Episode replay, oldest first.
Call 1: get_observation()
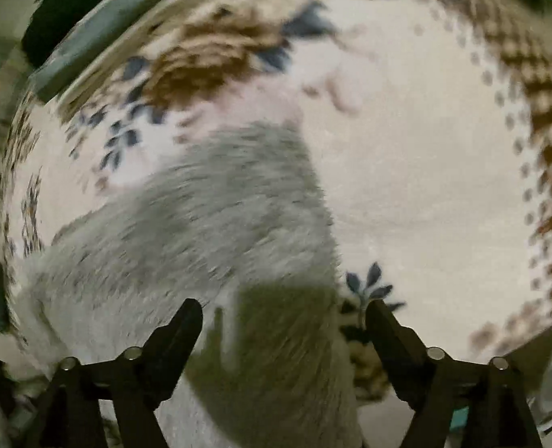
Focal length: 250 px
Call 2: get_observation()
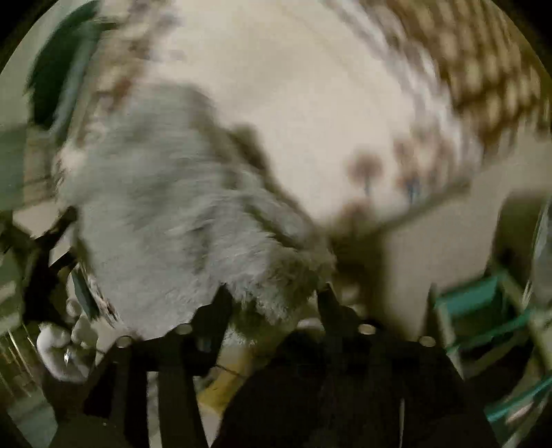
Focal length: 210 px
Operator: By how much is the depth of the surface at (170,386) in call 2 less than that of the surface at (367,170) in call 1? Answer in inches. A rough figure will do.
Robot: 3 inches.
